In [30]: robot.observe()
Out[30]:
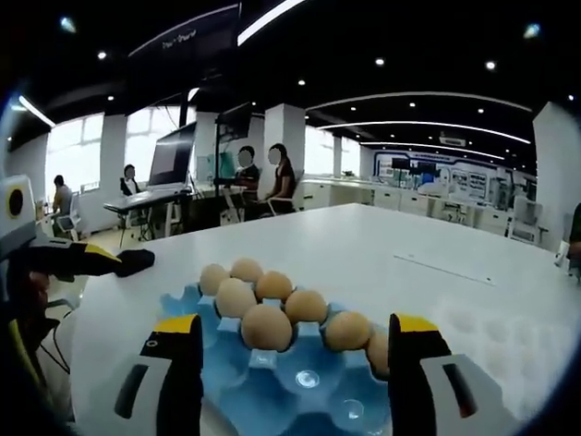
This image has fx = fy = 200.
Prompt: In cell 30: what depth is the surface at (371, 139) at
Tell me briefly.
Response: 19 ft from the camera.

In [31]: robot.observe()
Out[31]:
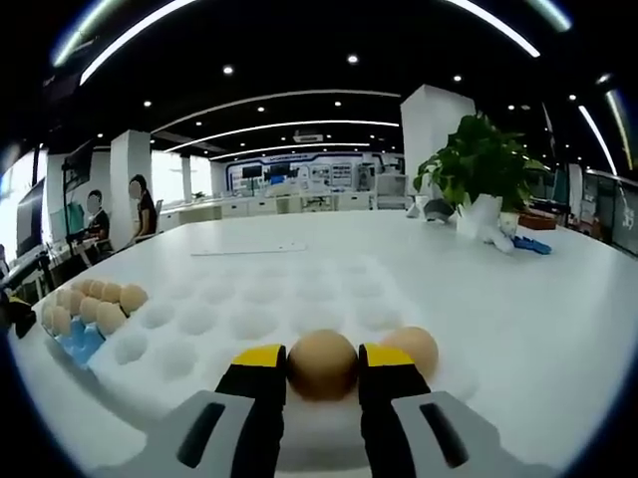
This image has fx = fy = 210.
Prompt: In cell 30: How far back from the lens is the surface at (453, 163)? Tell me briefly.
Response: It's roughly 15 ft from the lens.

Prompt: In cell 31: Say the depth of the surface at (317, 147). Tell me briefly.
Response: The surface at (317, 147) sits about 19 ft away.

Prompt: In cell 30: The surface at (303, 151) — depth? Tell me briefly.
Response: Close to 15 ft.

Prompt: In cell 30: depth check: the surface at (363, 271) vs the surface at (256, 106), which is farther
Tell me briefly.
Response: That's the surface at (256, 106).

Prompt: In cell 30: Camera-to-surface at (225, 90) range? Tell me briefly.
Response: It's 11 ft away.

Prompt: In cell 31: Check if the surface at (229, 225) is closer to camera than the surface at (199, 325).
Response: no

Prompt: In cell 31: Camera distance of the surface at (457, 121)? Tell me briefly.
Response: Approximately 8 ft.

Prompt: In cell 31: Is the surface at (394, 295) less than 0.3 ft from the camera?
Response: no

